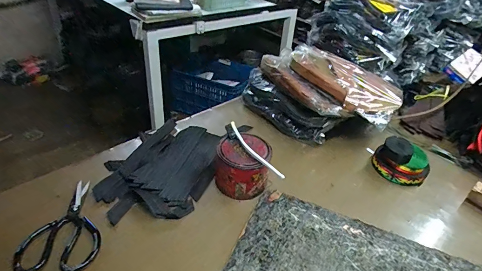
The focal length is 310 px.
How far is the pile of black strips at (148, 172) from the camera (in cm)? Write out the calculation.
Edge pixels: (106, 214), (221, 137)
Physical size ~ 28.7 cm
Size in pixels = sqrt((221 - 106)**2 + (214 - 137)**2) = 138 px
Depth = focal length * physical size / size in pixels = 310 * 28.7 / 138 = 64.5 cm
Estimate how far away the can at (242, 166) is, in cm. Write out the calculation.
Edge pixels: (243, 133), (243, 200)
Physical size ~ 13.2 cm
Size in pixels = 200 - 133 = 67 px
Depth = focal length * physical size / size in pixels = 310 * 13.2 / 67 = 61.1 cm
